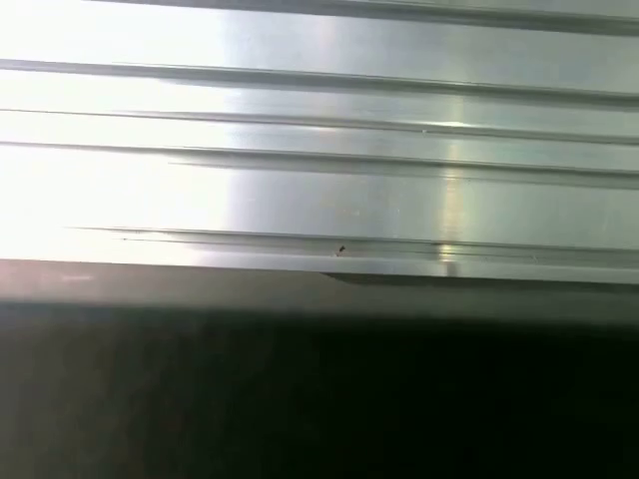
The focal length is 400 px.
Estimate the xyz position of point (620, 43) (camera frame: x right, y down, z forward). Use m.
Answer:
(0.149, -0.100, 0.193)

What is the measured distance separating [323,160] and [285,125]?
0.082 feet

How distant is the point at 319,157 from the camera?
0.191 meters

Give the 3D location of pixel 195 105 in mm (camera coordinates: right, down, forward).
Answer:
(-59, -67, 188)

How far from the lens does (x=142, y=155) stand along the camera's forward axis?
7.46 inches

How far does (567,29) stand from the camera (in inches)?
7.60

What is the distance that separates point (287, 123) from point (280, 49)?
35 millimetres

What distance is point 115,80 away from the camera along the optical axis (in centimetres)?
18.6

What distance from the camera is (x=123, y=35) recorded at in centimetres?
18.5

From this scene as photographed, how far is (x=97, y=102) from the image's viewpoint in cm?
18.6

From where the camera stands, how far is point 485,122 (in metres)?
0.191

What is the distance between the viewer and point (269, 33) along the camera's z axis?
187 mm

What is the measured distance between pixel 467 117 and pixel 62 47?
0.195 meters

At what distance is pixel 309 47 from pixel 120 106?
0.094 metres

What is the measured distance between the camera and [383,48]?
0.189 meters

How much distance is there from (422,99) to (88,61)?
0.526 ft

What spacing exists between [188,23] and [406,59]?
106 mm

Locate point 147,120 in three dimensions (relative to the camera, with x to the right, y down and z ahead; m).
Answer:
(-0.081, -0.059, 0.187)
